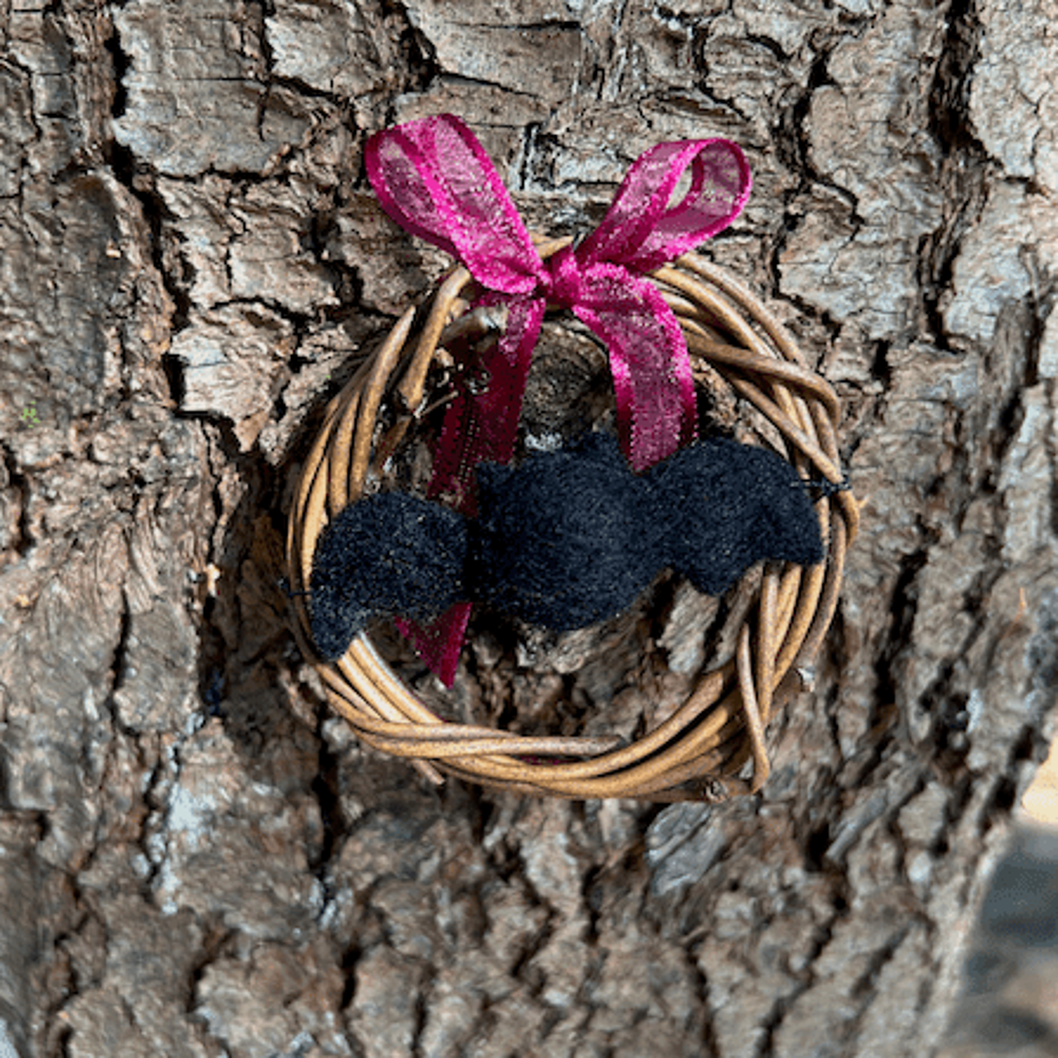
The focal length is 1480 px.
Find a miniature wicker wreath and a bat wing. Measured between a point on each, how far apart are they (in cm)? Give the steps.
Miniature wicker wreath: pixel (723, 690), depth ≈ 24.4 cm
Bat wing: pixel (733, 513), depth ≈ 23.2 cm
Difference in the image plane ≈ 2.9 cm
Depth difference = 24.4 - 23.2 = 1.2 cm
Straight-line distance = √(difference in the image plane² + depth difference²) = √(2.9² + 1.2²) = 3.1 cm
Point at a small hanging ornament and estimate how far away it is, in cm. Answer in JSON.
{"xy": [577, 490], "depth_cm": 22.4}
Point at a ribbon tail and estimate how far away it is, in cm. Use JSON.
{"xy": [468, 449], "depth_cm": 25.1}
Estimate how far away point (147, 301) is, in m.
0.251
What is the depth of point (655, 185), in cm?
23.3
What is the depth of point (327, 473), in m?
0.239
